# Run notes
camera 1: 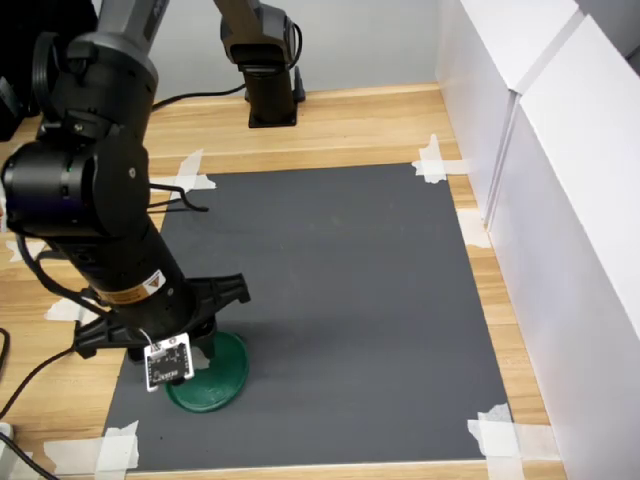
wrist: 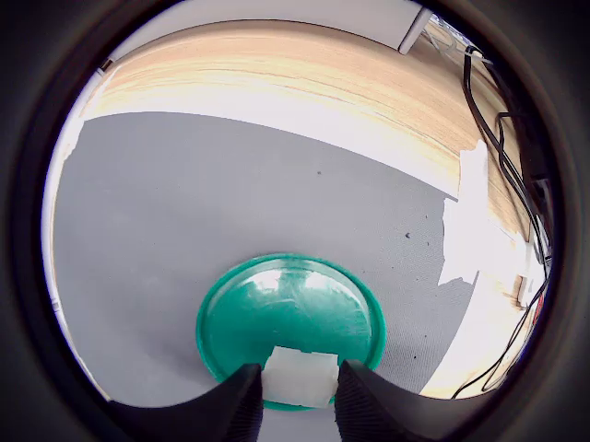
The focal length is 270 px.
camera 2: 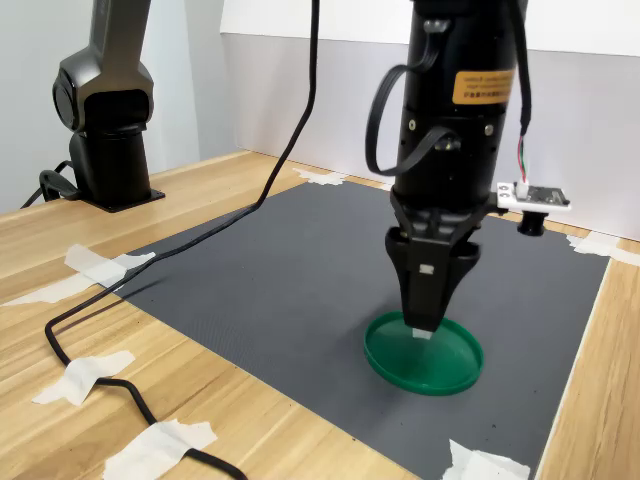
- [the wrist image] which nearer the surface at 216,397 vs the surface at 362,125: The surface at 216,397
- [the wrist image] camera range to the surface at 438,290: 10.8 cm
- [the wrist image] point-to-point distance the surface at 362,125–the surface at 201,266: 9.9 cm
